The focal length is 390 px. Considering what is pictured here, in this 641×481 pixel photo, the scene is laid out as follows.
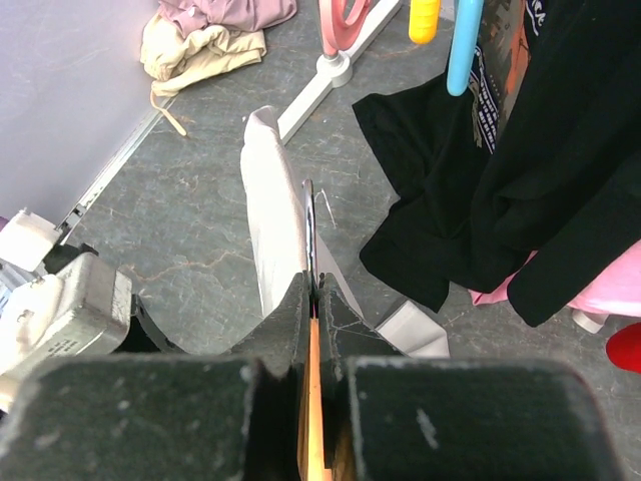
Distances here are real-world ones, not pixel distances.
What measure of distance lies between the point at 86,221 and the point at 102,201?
1.72 inches

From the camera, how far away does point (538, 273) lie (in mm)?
311

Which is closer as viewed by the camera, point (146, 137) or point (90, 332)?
point (90, 332)

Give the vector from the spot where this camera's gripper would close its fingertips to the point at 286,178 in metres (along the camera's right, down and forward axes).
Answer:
(-0.017, -0.053, 0.075)

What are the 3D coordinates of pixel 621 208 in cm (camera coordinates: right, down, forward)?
(16.3, -1.8, 21.0)

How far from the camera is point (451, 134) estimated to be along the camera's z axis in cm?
54.7

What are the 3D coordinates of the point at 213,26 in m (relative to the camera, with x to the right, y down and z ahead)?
(-0.181, -0.365, 0.658)

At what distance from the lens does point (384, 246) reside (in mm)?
546

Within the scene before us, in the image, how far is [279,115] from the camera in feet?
2.178

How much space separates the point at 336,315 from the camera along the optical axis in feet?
0.330

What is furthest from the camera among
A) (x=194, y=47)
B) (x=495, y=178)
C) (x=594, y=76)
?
(x=194, y=47)

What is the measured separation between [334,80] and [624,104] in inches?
19.93

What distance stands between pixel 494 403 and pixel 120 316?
15.5cm

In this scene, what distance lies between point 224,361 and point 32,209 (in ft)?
2.707

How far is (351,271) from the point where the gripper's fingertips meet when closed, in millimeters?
412

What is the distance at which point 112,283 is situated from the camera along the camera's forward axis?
16.4 centimetres

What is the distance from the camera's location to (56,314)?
0.143m

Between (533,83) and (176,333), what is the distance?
537mm

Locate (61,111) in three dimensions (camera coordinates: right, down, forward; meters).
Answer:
(-0.431, -0.217, 0.645)

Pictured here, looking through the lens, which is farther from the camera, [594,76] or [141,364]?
[594,76]

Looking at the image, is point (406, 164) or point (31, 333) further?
point (406, 164)

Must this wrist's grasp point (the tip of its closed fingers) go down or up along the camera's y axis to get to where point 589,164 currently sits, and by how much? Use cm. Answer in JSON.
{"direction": "up", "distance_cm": 6.4}

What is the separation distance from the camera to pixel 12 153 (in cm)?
61.6

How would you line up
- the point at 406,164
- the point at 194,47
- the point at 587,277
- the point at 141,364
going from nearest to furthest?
1. the point at 141,364
2. the point at 587,277
3. the point at 406,164
4. the point at 194,47

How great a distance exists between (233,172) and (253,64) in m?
0.220

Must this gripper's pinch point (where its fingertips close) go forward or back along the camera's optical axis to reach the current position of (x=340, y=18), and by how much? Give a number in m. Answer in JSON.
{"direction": "forward", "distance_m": 0.097}

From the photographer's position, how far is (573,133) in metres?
0.245
